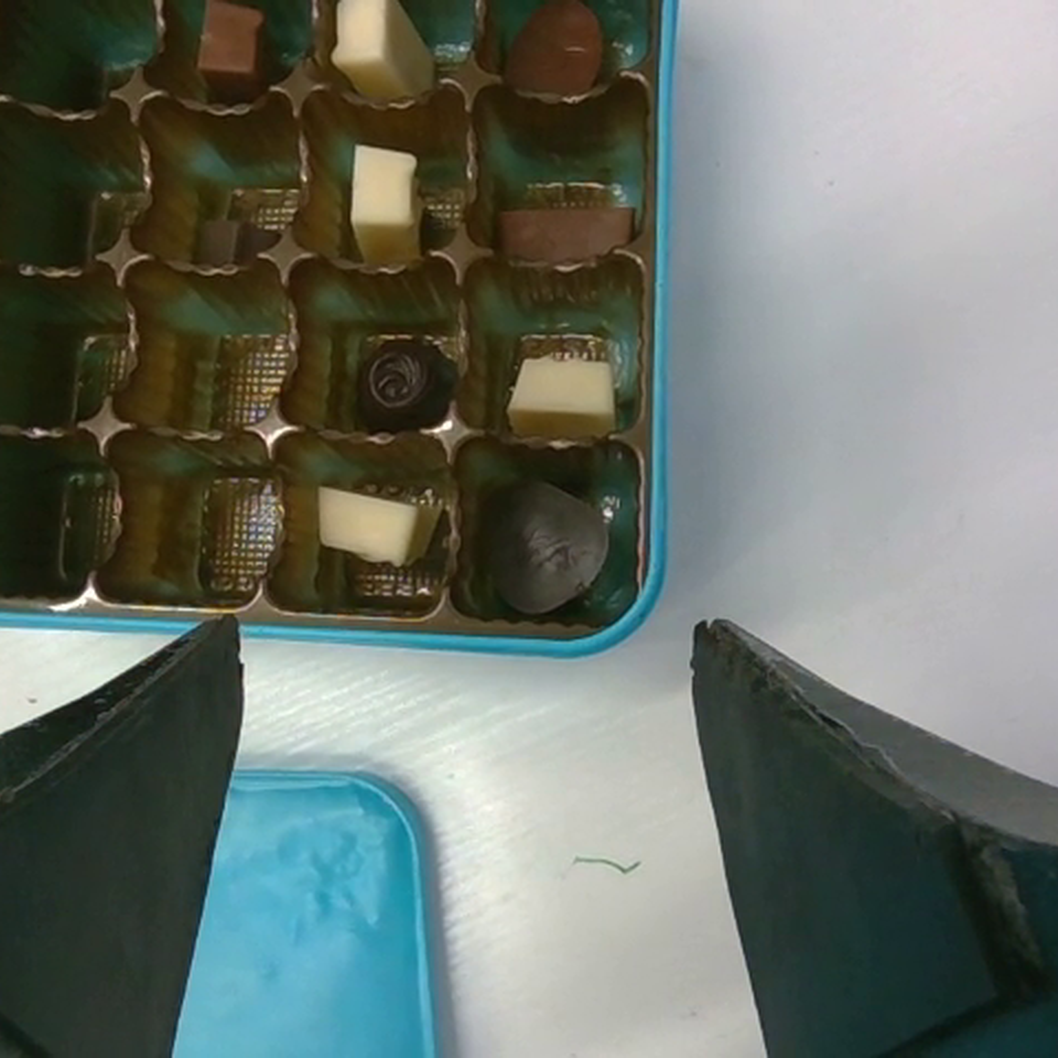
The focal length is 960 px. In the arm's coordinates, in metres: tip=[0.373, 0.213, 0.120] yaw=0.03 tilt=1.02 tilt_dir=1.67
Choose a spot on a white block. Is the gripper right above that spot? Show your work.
White block: at (384, 60)
Where the gripper would land: (497, 642)
Offset right in the image: about -0.030 m
Offset up in the image: about 0.147 m
Image right, in the arm's axes = (cos(yaw), sin(yaw)) = (cos(0.03), sin(0.03)) = (1.000, 0.030)
Image up, in the arm's axes = (-sin(yaw), cos(yaw)) = (-0.030, 1.000)
Move = offset right * image right + offset up * image up = -0.030 * (1.000, 0.030) + 0.147 * (-0.030, 1.000) = (-0.034, 0.146) m
Target = tip + move = (0.373, 0.213) + (-0.034, 0.146) = (0.339, 0.359) m
Distance to move = sqrt((-0.034)^2 + 0.146^2) = 0.150 m
Lined up (within 0.02 m)? 0.150 >= 0.02, so no
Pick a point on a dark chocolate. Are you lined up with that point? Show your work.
Dark chocolate: at (404, 397)
Where the gripper would land: (497, 642)
Offset right in the image: about -0.028 m
Offset up in the image: about 0.064 m
Image right, in the arm's axes = (cos(yaw), sin(yaw)) = (cos(0.03), sin(0.03)) = (1.000, 0.030)
Image up, in the arm's axes = (-sin(yaw), cos(yaw)) = (-0.030, 1.000)
Move = offset right * image right + offset up * image up = -0.028 * (1.000, 0.030) + 0.064 * (-0.030, 1.000) = (-0.030, 0.063) m
Target = tip + move = (0.373, 0.213) + (-0.030, 0.063) = (0.343, 0.276) m
Distance to move = sqrt((-0.030)^2 + 0.063^2) = 0.070 m
Lined up (within 0.02 m)? 0.070 >= 0.02, so no
